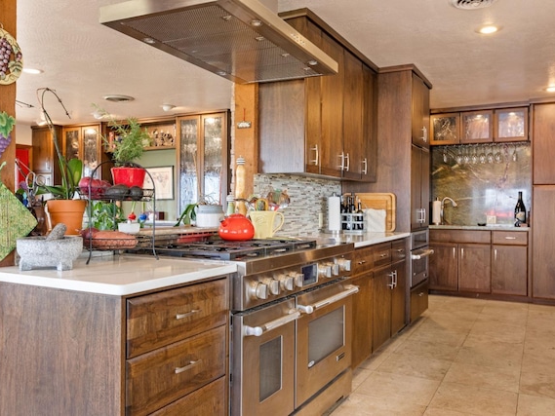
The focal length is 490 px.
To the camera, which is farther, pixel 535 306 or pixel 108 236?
pixel 535 306

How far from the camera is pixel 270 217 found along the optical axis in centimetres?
283

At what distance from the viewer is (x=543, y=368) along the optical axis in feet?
10.9

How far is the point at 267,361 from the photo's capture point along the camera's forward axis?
6.60 feet

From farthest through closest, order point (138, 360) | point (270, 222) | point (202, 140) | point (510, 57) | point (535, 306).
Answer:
point (202, 140) → point (535, 306) → point (510, 57) → point (270, 222) → point (138, 360)

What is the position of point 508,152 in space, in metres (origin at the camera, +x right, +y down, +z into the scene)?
(2.91, -0.70, 6.09)

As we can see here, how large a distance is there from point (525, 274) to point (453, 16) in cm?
358

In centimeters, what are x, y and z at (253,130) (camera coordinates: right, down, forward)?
(-16, -52, 324)

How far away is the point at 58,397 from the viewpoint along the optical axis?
1.50 m

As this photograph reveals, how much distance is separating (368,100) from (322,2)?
56.2 inches

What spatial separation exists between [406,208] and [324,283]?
6.70ft

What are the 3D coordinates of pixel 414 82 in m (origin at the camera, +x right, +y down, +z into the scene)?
(1.23, -1.13, 4.38)

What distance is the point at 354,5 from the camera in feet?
9.69

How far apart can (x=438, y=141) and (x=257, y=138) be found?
3634 mm

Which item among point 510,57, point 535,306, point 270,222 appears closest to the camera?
point 270,222

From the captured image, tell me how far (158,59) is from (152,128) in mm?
3269

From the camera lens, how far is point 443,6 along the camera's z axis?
117 inches

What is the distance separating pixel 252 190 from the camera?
3.22m

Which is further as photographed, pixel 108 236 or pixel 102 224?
pixel 102 224

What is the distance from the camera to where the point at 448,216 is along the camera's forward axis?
644cm

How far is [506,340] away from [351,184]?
1.89 metres

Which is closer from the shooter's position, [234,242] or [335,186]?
[234,242]

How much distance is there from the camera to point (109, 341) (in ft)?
4.59
